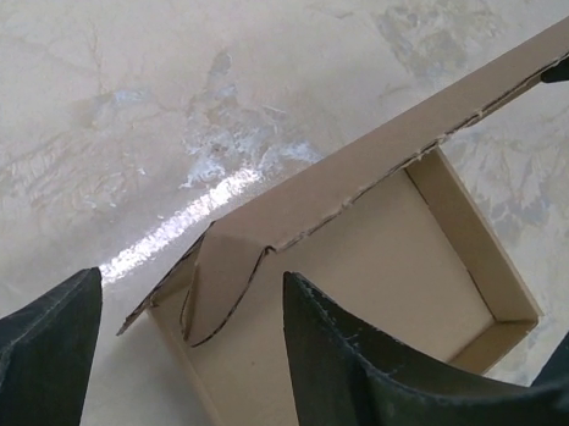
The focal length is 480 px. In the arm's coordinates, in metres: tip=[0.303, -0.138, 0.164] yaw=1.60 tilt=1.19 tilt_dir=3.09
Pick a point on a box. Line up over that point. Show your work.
Box: at (377, 222)
Going straight down, the gripper lands at: (144, 324)
Gap right in the image: about 0.150 m
Gap up in the image: about 0.068 m
Image right, in the arm's axes = (cos(yaw), sin(yaw)) = (cos(1.60), sin(1.60)) = (-0.029, 1.000)
Image up, in the arm's axes = (-sin(yaw), cos(yaw)) = (-1.000, -0.029)
Move = gap right * image right + gap up * image up = 0.150 * (-0.029, 1.000) + 0.068 * (-1.000, -0.029) = (-0.072, 0.148) m
New position = tip + move = (0.303, -0.138) + (-0.072, 0.148) = (0.231, 0.010) m
Length of the move = sqrt((-0.072)^2 + 0.148^2) = 0.165 m
Lined up already (within 0.02 m)? 0.165 >= 0.02, so no
